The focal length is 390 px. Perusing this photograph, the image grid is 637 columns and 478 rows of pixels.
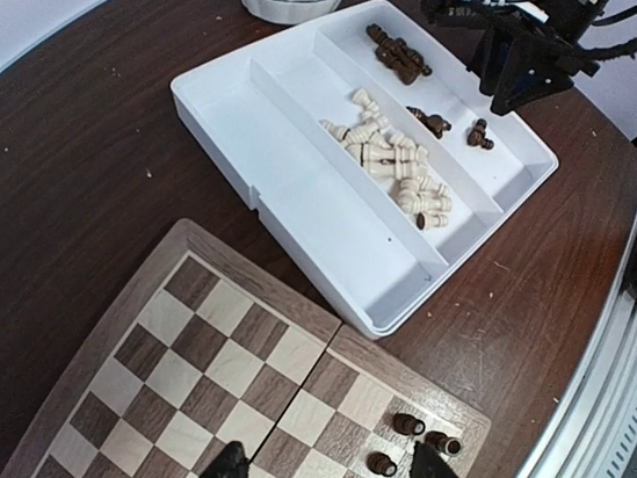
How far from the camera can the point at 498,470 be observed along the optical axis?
262 millimetres

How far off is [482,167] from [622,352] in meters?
0.252

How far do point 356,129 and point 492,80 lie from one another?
14.1 centimetres

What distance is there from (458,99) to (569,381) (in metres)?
0.315

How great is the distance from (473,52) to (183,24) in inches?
14.23

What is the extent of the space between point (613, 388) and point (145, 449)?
16.74 inches

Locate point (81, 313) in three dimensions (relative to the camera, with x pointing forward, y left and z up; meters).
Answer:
(0.268, 0.188, -0.057)

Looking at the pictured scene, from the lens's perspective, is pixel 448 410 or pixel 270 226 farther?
pixel 270 226

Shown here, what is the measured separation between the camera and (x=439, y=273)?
29.7cm

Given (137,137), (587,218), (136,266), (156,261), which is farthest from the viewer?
(587,218)

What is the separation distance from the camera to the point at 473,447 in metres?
0.246

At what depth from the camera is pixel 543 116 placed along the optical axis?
1.382 ft

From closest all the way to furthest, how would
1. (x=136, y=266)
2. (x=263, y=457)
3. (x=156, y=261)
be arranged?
(x=263, y=457), (x=156, y=261), (x=136, y=266)

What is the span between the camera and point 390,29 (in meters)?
0.412

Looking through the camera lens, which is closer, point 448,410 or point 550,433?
point 448,410

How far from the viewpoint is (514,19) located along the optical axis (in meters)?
0.242

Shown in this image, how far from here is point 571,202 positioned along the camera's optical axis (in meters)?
0.376

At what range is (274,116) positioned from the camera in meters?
0.354

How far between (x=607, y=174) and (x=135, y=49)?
1.948 ft

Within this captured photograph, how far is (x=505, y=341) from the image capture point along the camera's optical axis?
305mm

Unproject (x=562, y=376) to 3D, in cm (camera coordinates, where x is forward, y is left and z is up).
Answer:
(29.9, -22.7, -12.6)

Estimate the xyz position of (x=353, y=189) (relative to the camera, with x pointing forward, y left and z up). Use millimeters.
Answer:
(335, -30, 43)

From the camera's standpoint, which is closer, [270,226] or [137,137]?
[270,226]
